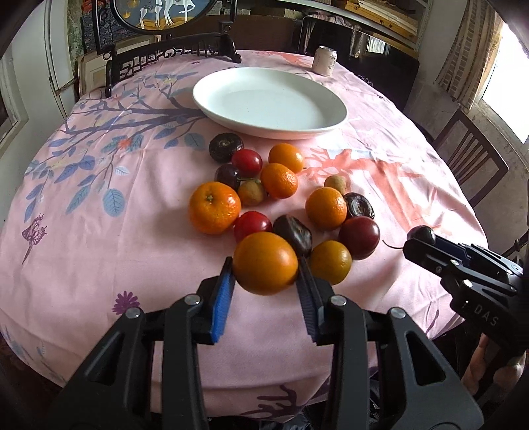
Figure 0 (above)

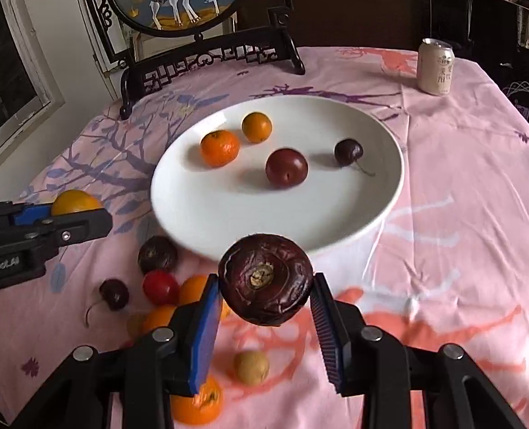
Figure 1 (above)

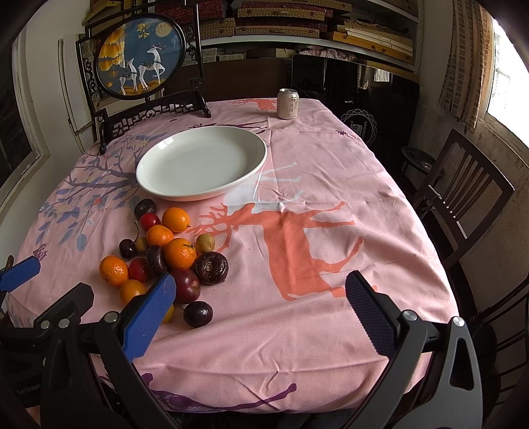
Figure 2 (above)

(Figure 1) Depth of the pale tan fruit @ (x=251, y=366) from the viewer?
6.2 inches
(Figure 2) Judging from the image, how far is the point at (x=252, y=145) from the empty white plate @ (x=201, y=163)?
4.3 inches
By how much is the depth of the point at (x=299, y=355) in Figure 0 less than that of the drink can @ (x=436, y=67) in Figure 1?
9.0 inches
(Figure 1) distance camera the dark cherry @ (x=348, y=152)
10.5 inches
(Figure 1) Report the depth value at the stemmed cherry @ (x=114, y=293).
8.3 inches
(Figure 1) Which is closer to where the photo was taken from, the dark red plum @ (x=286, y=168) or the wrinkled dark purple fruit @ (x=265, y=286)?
the wrinkled dark purple fruit
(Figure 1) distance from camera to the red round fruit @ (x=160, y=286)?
8.1 inches
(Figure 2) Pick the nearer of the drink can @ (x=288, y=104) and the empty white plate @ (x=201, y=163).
the empty white plate
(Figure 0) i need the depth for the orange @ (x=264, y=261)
3.9 inches
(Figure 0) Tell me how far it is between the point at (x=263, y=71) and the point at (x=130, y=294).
17.2 inches
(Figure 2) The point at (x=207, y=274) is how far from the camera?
8.4 inches
